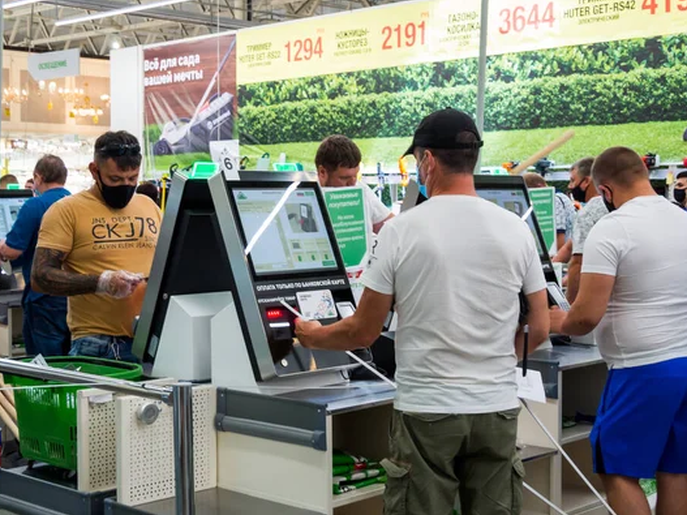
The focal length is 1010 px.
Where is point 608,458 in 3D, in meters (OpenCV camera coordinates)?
(0.88, 0.67, 3.38)

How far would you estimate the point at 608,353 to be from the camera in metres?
3.41

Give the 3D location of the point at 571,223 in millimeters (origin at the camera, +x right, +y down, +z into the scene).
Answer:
(1850, -275, 8209)

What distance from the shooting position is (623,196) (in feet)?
11.3

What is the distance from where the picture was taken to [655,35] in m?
9.14

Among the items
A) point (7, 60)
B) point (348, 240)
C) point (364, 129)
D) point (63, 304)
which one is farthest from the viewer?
point (7, 60)

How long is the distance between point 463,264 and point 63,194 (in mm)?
3696

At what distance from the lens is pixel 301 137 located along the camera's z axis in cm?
1298

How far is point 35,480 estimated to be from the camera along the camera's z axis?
3.08m

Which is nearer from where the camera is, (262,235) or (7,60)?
(262,235)

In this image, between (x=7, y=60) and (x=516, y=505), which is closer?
(x=516, y=505)

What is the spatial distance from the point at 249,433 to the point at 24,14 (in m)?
19.8

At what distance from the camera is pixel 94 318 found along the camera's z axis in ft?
12.1

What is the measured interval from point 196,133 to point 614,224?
11514 mm

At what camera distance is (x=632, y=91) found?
9.41 metres

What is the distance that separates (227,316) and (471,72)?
817cm

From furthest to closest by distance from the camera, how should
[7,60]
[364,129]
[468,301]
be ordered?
[7,60] → [364,129] → [468,301]

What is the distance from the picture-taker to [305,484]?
9.33ft

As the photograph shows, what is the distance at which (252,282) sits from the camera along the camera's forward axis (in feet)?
9.96

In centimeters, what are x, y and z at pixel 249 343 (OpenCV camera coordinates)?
(-28, 25, 299)

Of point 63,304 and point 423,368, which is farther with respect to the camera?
point 63,304

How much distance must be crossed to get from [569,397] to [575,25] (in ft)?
20.0

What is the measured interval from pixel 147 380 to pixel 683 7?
7.18 meters
